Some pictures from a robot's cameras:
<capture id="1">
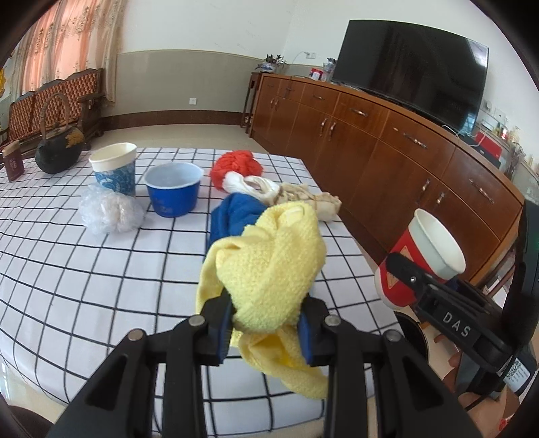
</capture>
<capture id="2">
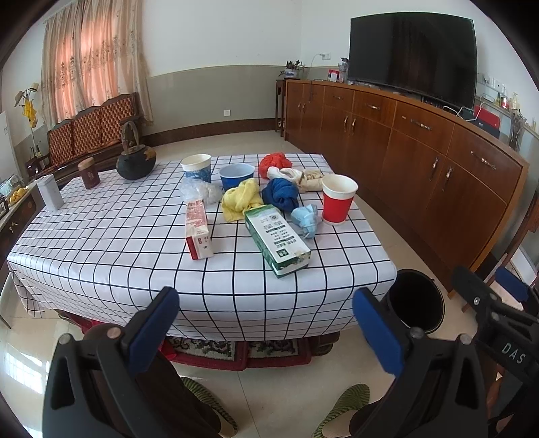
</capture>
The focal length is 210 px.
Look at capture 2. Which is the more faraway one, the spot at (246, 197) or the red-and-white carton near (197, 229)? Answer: the spot at (246, 197)
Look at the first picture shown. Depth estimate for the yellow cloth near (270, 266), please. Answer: 8.7 cm
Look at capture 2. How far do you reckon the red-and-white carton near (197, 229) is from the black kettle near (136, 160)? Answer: 42.9 cm
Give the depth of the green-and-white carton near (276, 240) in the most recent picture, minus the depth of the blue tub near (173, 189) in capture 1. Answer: 7.3 cm
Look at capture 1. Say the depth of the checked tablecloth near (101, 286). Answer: 16.2 cm
